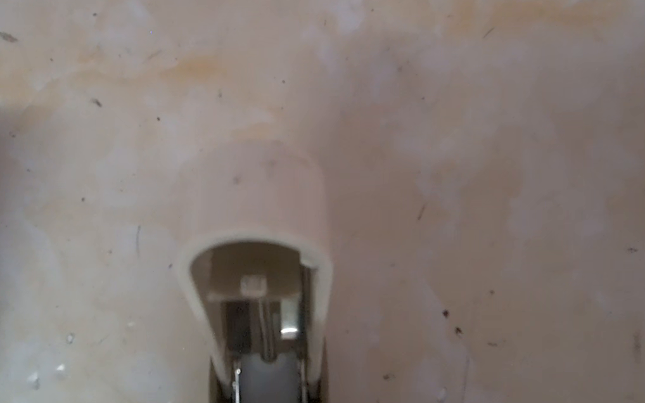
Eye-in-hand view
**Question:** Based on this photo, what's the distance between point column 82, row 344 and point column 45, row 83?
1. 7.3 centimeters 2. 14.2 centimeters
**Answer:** 1

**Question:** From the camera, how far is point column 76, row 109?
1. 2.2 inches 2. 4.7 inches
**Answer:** 2

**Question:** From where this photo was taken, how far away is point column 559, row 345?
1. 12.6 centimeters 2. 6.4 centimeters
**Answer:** 1

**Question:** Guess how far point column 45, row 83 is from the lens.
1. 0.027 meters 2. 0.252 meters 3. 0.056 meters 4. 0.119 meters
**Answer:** 4

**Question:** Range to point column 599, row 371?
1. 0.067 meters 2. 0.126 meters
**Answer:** 2

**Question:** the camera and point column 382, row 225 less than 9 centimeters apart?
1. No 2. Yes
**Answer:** 1

